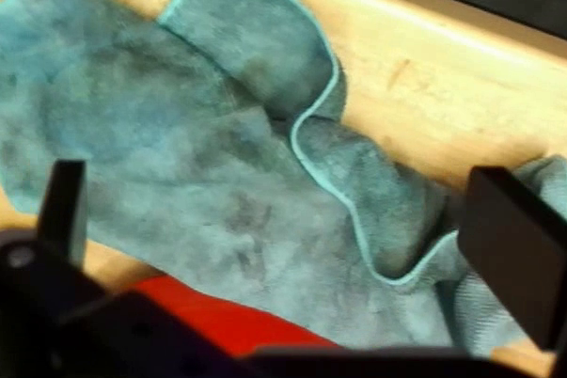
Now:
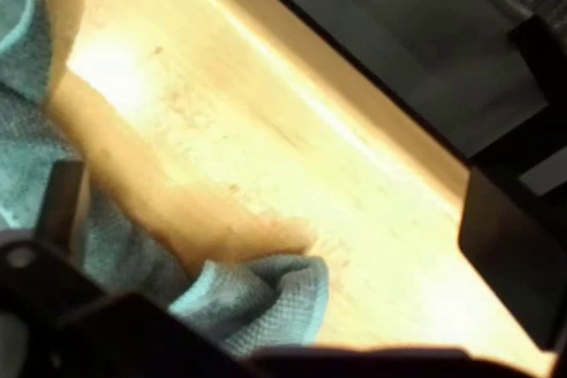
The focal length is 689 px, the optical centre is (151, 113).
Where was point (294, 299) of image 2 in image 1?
[553, 183]
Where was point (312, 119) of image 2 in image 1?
[521, 69]
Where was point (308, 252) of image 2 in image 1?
[546, 154]
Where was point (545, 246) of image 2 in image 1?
on the gripper
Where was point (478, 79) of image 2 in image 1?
out of view
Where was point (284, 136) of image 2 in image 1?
[506, 86]
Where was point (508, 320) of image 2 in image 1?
out of view
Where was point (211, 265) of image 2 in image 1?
hidden
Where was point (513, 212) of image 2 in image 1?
on the gripper
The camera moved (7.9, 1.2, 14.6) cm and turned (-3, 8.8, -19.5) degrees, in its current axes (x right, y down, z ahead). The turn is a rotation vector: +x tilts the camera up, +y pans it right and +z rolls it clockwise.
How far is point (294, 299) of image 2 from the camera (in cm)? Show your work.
Same point in image 1: (553, 183)
Lens distortion: small
Corrected for the turn = (553, 183) rotated by (3, -8.8, 19.5) degrees = (385, 247)
Disparity in x = 385 - 294 = 91 px
Pixels from centre = 385 - 151 = 234 px
Depth = (focal length × move right - pixels from centre × move ahead) / disparity = (689 × 7.9 - 234 × 14.6) / 91 = (5443.1 - 3416.4) / 91 = 2026.7 / 91 = 22.3 cm
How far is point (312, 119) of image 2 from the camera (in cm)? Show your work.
Same point in image 1: (521, 69)
Lens distortion: small
Corrected for the turn = (521, 69) rotated by (3, -8.8, 19.5) degrees = (396, 138)
Disparity in x = 396 - 312 = 84 px
Pixels from centre = 396 - 151 = 245 px
Depth = (focal length × move right - pixels from centre × move ahead) / disparity = (689 × 7.9 - 245 × 14.6) / 84 = (5443.1 - 3577) / 84 = 1866.1 / 84 = 22.2 cm
